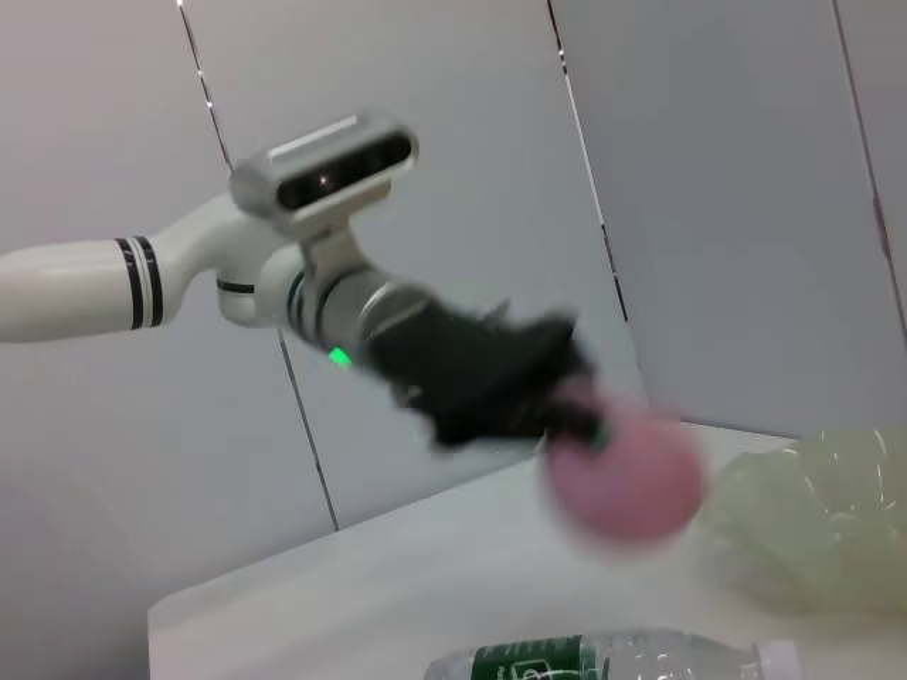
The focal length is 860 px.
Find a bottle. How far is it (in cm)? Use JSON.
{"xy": [631, 655], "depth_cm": 39.5}
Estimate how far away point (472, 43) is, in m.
0.969
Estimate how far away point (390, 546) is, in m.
0.819
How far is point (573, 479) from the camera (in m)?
0.454
